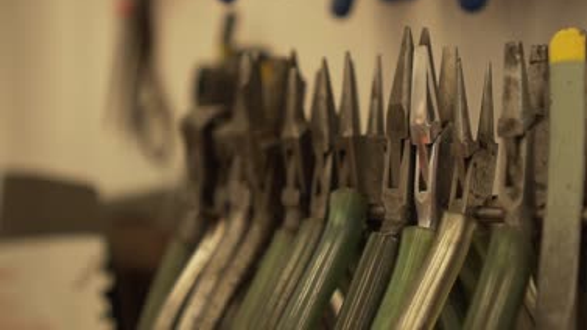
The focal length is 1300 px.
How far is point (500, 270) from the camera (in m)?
0.35
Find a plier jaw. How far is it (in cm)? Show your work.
Position in the image: (399, 143)
Endpoints: (394, 229), (405, 28)
Apparent size = sqrt((405 - 394)**2 + (229 - 28)**2) = 201 px
True size ~ 5.8 cm
Distance from the camera = focal length * true size / apparent size = 1300 * 5.8 / 201 = 37.5 cm
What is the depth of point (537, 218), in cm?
35.6
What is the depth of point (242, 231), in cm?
41.9
